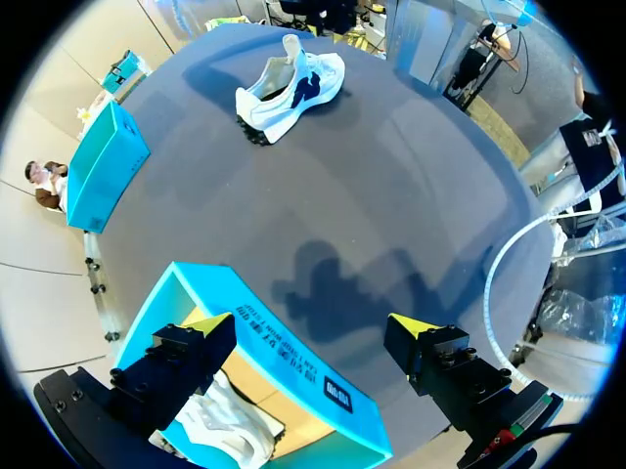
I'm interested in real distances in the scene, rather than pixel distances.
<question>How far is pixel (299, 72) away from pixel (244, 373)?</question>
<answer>about 54.4 centimeters</answer>
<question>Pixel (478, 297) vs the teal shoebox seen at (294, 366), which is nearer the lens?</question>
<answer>the teal shoebox seen at (294, 366)</answer>
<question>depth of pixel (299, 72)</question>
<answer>about 27.8 centimeters</answer>
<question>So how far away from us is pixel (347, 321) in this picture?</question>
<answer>about 30.5 centimeters</answer>
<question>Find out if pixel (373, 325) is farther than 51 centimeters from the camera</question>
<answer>no</answer>
